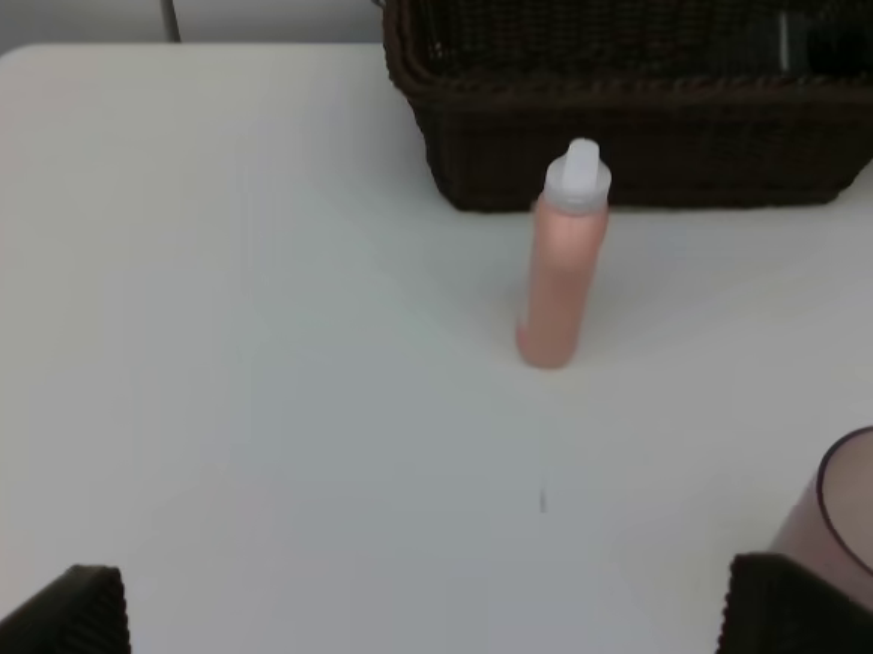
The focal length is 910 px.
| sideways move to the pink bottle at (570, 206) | 70mm right |
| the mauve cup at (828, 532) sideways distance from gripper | 131mm right |
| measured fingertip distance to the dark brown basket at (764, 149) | 436mm |
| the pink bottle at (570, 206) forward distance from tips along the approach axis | 278mm |
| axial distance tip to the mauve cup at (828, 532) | 140mm |
